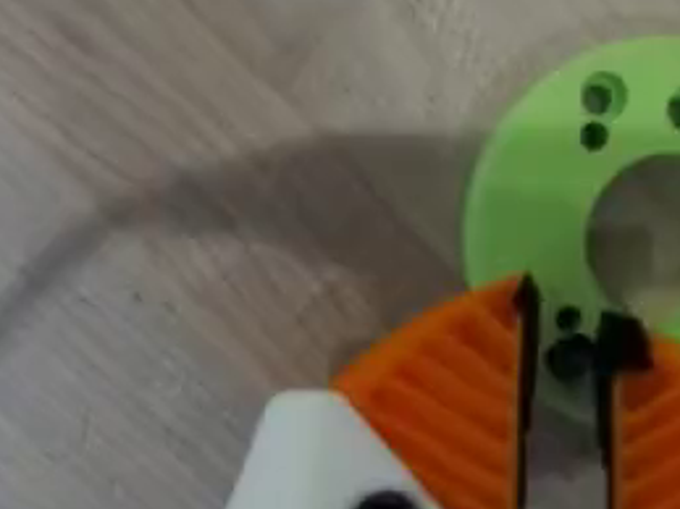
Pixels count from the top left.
The Euclidean distance from the lime-green disc located at 662,213 to the spot at 203,108 measures 105 mm.
The scene depth at the lime-green disc located at 662,213 is 213 mm.
In camera coordinates, the spot at 410,486 has a depth of 146 mm.
Between the spot at 111,245 and the spot at 250,376, the distance is 41 mm.
By my estimate, the spot at 111,245 is 222 mm from the camera.
In the comparison between the spot at 492,17 and the spot at 647,334, the closer to the camera is the spot at 647,334.
